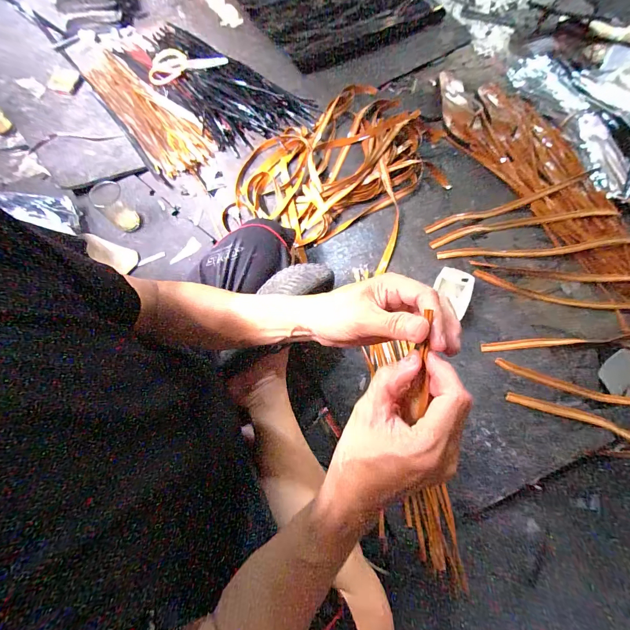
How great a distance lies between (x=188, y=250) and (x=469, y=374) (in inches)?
24.95

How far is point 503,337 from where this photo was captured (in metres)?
0.637

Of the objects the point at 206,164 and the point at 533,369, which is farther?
the point at 206,164

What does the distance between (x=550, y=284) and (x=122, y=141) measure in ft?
3.641

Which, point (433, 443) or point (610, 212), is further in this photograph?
point (610, 212)

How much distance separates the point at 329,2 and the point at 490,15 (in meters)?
0.513

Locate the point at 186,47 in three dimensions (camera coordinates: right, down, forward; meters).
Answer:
(-0.381, -0.796, 0.974)

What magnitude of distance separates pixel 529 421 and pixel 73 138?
1.267 m

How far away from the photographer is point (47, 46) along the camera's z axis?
102.7 cm

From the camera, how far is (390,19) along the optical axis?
1.011m

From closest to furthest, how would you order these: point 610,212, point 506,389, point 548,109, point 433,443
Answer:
1. point 433,443
2. point 506,389
3. point 610,212
4. point 548,109

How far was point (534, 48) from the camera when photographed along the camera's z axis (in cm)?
100.7

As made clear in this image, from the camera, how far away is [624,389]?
0.617m

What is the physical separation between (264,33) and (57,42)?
65.6 centimetres

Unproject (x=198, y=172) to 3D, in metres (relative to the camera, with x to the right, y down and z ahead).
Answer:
(-0.298, -0.363, 0.837)

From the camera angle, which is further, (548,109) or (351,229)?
(548,109)

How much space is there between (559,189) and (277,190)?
66.5 cm

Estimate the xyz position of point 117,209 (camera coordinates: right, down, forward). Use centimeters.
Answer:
(-44.9, -24.0, 74.4)

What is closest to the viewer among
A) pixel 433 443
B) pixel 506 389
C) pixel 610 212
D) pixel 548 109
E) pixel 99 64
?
pixel 433 443

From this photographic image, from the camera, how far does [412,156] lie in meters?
0.778

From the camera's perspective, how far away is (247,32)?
3.468 ft

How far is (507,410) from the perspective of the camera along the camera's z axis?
0.588m

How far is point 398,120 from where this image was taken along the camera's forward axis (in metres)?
0.810
